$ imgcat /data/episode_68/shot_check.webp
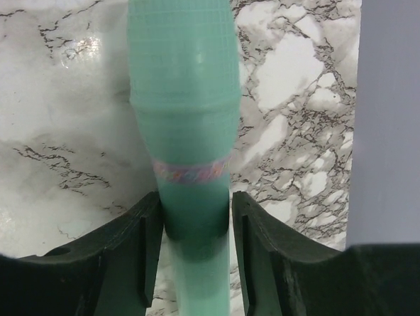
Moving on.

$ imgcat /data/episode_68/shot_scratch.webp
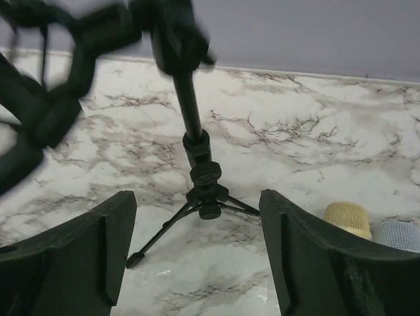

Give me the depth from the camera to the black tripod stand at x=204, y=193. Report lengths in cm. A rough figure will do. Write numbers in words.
Twenty-seven centimetres.
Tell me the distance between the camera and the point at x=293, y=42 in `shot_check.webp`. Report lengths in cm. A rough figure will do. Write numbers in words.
Seventeen centimetres.
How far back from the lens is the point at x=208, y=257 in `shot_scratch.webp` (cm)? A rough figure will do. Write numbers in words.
Thirty-one centimetres.
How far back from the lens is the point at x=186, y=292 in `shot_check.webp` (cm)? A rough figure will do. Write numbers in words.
Fifteen centimetres.
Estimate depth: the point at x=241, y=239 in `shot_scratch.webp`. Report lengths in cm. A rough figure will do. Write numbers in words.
Thirty-one centimetres.
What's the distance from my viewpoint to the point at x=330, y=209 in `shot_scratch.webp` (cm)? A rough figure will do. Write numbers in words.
Twenty-nine centimetres.
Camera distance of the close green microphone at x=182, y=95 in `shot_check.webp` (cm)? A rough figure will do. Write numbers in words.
Ten centimetres.
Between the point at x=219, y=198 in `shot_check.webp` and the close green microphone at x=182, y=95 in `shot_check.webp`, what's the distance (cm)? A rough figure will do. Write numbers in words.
Five centimetres.
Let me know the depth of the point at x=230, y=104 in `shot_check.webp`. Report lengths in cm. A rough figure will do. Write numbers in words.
Eleven centimetres.
